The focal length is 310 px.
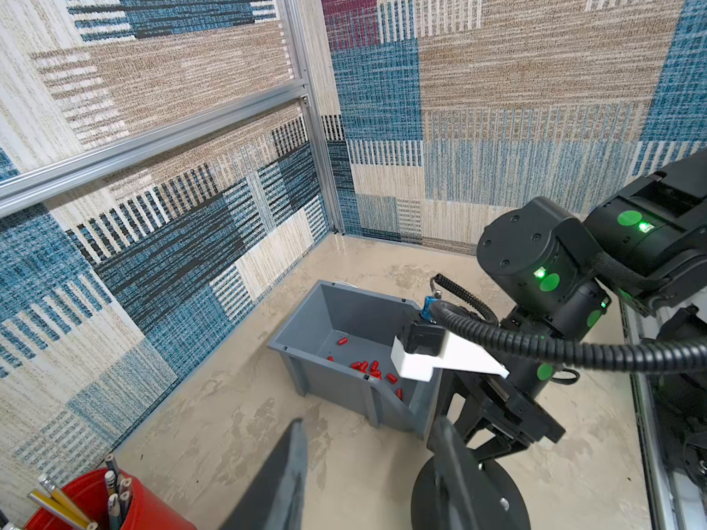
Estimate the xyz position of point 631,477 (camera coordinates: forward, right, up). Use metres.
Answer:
(0.361, 0.339, -0.242)

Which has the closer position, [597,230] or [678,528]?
[597,230]

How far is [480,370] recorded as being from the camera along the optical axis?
249 millimetres

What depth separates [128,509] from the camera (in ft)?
1.009

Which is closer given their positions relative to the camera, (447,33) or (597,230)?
(597,230)

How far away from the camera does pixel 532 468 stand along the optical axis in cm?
38.9

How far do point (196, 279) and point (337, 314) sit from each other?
0.286m

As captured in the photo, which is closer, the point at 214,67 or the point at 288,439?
the point at 288,439

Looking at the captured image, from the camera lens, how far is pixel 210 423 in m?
0.536

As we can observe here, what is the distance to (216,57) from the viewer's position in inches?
23.15

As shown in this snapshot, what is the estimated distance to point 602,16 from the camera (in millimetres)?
443

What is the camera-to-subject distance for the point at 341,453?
1.493 ft

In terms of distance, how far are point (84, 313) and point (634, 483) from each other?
0.774m

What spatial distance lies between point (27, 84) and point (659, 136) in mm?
910

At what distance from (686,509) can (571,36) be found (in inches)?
24.46

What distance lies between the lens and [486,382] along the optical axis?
0.259 meters

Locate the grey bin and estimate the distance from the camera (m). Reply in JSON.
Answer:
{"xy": [327, 388], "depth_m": 0.486}

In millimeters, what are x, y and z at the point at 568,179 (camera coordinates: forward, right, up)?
(588, 430, 161)
